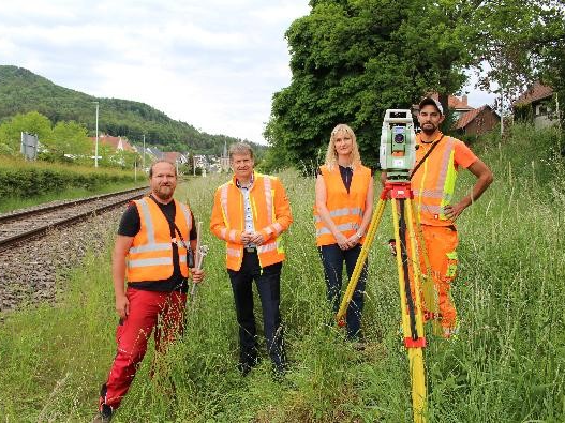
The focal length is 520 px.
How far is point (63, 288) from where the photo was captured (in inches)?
268

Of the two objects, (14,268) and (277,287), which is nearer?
(277,287)

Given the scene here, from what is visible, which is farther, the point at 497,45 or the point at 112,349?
the point at 497,45

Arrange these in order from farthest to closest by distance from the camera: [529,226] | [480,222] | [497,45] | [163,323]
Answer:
1. [497,45]
2. [480,222]
3. [529,226]
4. [163,323]

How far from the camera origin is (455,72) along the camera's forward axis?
79.5 feet

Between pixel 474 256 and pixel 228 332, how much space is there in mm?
1993

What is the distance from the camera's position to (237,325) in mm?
4264

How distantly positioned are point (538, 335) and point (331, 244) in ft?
5.77

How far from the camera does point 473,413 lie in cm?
220

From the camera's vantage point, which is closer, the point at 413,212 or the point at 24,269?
the point at 413,212

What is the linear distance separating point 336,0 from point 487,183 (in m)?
23.7

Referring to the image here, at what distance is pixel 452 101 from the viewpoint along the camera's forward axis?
6233cm

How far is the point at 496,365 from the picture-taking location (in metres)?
2.35

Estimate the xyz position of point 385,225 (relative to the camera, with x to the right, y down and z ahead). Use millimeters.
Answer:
(1295, 175, 6529)

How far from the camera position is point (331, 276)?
391cm

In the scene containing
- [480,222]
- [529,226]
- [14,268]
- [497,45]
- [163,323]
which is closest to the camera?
[163,323]

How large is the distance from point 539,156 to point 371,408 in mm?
9677

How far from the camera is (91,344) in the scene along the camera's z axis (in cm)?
442

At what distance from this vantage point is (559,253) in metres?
2.94

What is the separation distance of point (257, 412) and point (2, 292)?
494 centimetres

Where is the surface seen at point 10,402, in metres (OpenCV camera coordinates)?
(-1.77, 1.24, 3.33)

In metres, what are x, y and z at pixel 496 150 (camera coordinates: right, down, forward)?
(5.88, -1.68, 14.27)

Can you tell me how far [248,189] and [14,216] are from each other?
12469 mm
